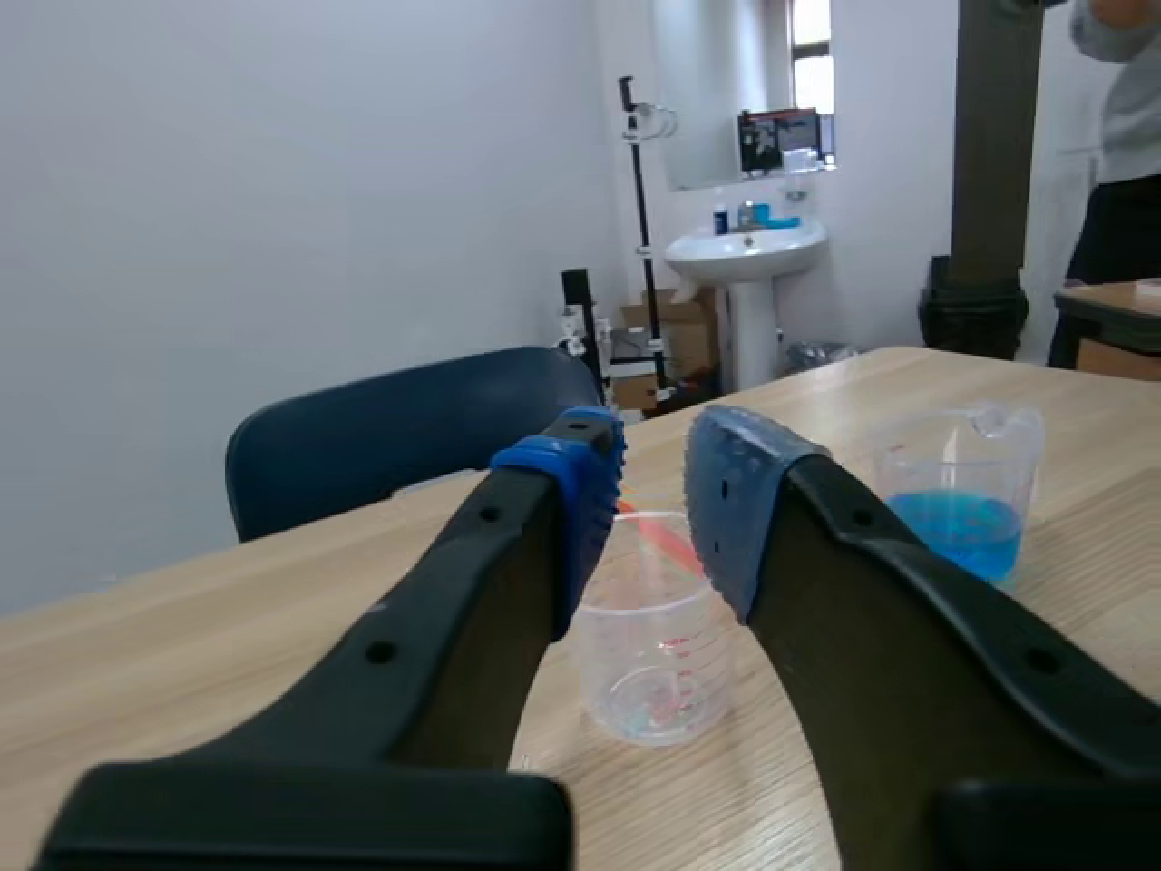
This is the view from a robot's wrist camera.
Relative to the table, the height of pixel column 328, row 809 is 20.7 cm.
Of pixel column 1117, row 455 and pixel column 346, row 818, pixel column 346, row 818 is higher.
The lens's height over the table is 24.6 cm.
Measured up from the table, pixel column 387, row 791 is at 20.7 cm.
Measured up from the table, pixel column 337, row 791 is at 20.7 cm.
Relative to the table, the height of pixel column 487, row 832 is 20.5 cm.
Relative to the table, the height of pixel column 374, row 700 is 20.1 cm.
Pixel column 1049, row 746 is 19.5 cm above the table.
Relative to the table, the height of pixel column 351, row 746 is 20.1 cm.
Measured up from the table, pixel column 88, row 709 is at 0.0 cm.
